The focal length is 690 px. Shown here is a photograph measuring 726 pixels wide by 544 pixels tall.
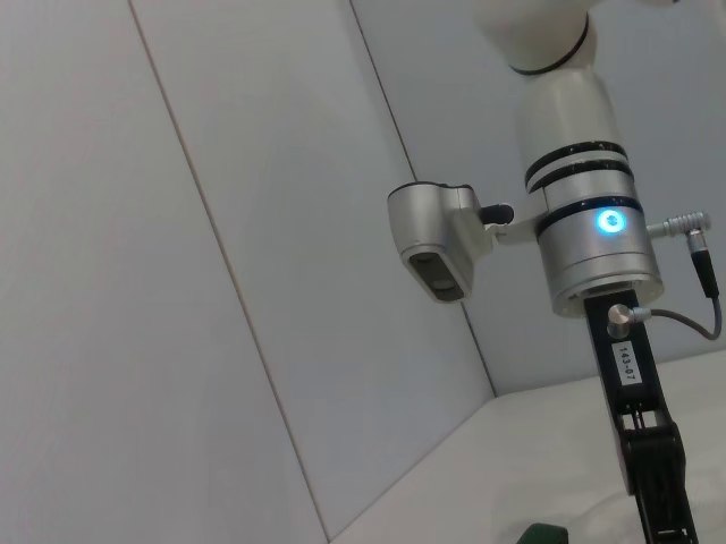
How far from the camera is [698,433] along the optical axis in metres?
0.596

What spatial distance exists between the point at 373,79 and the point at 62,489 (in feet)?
1.928

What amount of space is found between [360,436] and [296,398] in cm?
9.2

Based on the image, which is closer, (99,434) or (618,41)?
(99,434)

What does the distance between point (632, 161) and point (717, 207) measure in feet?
0.319

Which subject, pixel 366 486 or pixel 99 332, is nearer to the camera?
pixel 99 332

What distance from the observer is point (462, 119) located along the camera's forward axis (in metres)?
0.816

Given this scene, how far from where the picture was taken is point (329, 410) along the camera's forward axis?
25.27 inches

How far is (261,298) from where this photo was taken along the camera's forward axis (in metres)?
0.606

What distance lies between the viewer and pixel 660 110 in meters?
0.725

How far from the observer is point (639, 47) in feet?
2.362

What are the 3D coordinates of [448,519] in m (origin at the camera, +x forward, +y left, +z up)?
(0.597, -0.080, -0.211)

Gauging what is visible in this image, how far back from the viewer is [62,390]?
0.449 m

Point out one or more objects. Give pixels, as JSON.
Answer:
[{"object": "case", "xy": [545, 534]}]

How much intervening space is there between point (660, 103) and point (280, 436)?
0.512 m

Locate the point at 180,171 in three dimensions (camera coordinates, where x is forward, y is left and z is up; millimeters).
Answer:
(570, 143, 85)

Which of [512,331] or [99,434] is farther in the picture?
[512,331]

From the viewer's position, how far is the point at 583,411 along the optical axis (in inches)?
29.84
